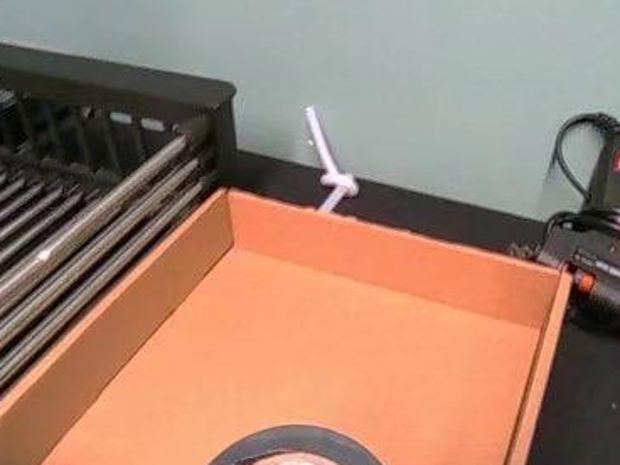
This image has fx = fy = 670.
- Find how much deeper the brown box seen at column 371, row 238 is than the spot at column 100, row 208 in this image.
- 5.2 centimetres
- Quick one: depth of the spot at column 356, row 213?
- 44.3 centimetres
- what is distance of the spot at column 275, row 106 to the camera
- 49.1 centimetres
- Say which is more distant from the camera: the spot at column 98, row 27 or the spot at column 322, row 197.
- the spot at column 98, row 27
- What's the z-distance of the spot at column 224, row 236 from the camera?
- 40.0 centimetres
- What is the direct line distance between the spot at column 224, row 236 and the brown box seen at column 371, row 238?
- 9.1 centimetres
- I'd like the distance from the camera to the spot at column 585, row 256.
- 33.5 centimetres
